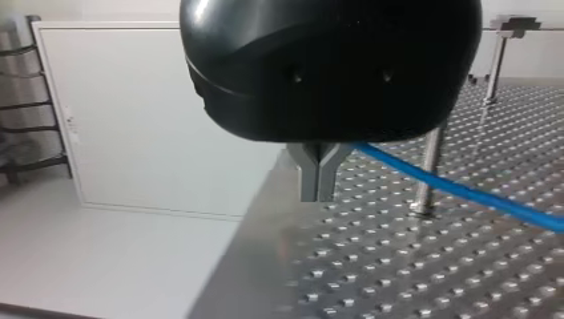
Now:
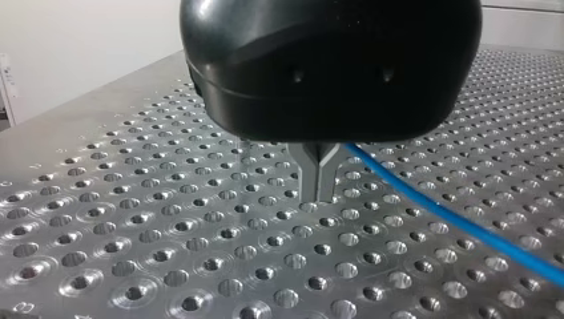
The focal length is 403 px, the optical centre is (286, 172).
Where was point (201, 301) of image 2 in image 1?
out of view
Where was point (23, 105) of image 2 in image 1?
[84, 151]
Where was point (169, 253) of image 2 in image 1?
out of view
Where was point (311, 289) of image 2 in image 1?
out of view
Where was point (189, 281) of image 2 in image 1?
out of view
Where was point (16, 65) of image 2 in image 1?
[79, 114]
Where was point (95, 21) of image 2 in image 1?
[153, 70]
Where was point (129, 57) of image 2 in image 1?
[187, 101]
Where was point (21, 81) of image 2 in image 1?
[83, 129]
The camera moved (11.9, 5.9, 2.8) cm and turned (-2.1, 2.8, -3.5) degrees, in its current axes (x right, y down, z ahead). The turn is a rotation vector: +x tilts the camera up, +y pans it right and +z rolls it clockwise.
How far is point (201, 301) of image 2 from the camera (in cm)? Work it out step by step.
In image 1: out of view, so can't triangulate
Depth ≈ 13.7 cm
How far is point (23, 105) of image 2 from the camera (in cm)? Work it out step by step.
In image 1: (84, 151)
Lens distortion: small
Corrected for the turn = (84, 151) rotated by (2.1, -2.8, 3.5) degrees = (60, 122)
Parallax in x = 60 − 23 = 37 px
Pixels from centre = 60 − 286 = -226 px
Depth = (focal length × move right − pixels from centre × move ahead) ÷ parallax = (403 × 11.9 − (-226) × 2.8) ÷ 37 = (4795.7 − (-632.8)) ÷ 37 = 5428.5 ÷ 37 = 146.7 cm
